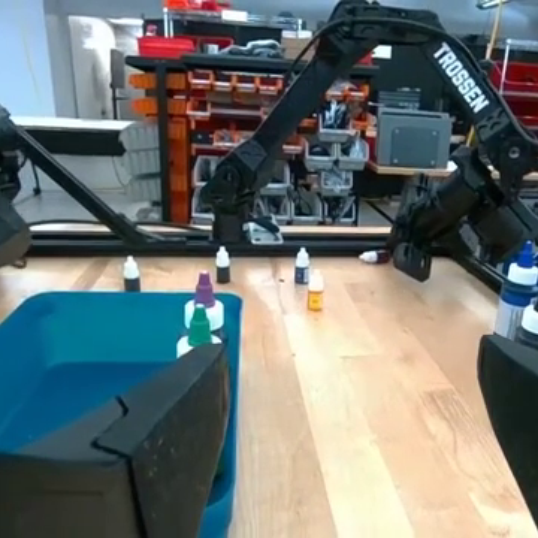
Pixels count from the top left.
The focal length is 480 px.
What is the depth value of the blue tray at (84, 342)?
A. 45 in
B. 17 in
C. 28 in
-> B.
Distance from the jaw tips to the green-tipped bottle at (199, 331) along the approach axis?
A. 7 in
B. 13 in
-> A.
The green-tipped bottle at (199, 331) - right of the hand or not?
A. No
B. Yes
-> A.
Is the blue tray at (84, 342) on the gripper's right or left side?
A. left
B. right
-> A.
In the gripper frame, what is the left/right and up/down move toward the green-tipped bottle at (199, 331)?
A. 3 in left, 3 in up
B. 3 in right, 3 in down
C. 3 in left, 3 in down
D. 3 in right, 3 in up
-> C.
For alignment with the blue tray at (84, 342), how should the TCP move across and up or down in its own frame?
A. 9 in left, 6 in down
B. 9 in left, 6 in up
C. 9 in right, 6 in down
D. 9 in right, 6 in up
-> A.
